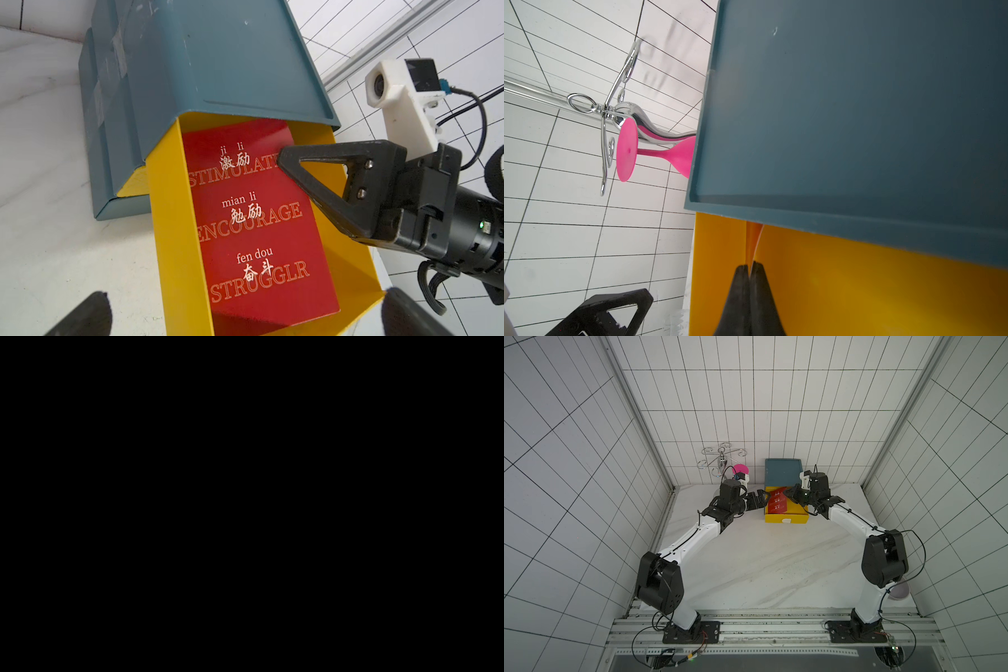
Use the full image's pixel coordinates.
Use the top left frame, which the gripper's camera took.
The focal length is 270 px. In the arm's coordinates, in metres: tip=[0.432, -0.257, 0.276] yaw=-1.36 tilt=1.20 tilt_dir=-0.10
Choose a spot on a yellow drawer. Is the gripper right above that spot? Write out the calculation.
Yellow drawer: pixel (173, 238)
Going straight down, the gripper lands at: (73, 335)
Gap right in the picture ≈ 0.007 m
Gap up in the picture ≈ 0.041 m
Picture right, in the arm's axes = (cos(yaw), sin(yaw)) = (cos(-1.36), sin(-1.36)) = (0.209, -0.978)
Picture up, in the arm's axes = (-sin(yaw), cos(yaw)) = (0.978, 0.209)
Move = gap right × picture right + gap up × picture up = 0.007 × (0.209, -0.978) + 0.041 × (0.978, 0.209) = (0.042, 0.002) m
New position = tip + move = (0.432, -0.257) + (0.042, 0.002) = (0.474, -0.255) m
Distance to move = √(0.042² + 0.002²) = 0.042 m
Lined up (within 0.02 m)? 0.042 ≥ 0.02, so no
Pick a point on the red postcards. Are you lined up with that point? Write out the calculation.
Red postcards: pixel (253, 221)
Going straight down, the gripper lands at: (73, 335)
Gap right in the picture ≈ 0.062 m
Gap up in the picture ≈ 0.059 m
Picture right, in the arm's axes = (cos(yaw), sin(yaw)) = (cos(-1.36), sin(-1.36)) = (0.209, -0.978)
Picture up, in the arm's axes = (-sin(yaw), cos(yaw)) = (0.978, 0.209)
Move = gap right × picture right + gap up × picture up = 0.062 × (0.209, -0.978) + 0.059 × (0.978, 0.209) = (0.071, -0.048) m
New position = tip + move = (0.432, -0.257) + (0.071, -0.048) = (0.503, -0.305) m
Distance to move = √(0.071² + (-0.048)²) = 0.086 m
Lined up (within 0.02 m)? 0.086 ≥ 0.02, so no
